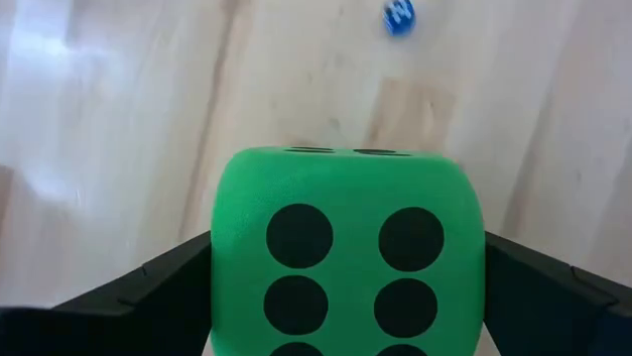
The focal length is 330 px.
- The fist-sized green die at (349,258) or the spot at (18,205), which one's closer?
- The fist-sized green die at (349,258)
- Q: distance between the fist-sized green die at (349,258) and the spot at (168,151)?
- 6.9 inches
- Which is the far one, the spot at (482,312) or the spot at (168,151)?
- The spot at (168,151)
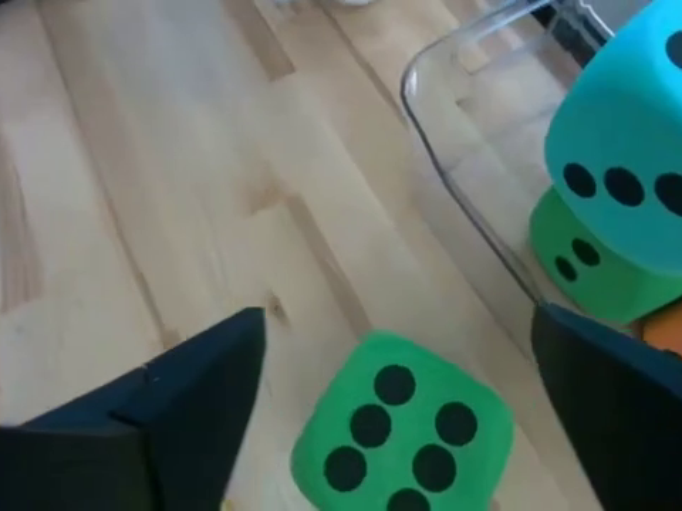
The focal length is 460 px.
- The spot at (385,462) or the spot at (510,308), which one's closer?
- The spot at (385,462)
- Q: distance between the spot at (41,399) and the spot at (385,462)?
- 8.9 inches
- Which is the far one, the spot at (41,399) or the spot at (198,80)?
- The spot at (198,80)
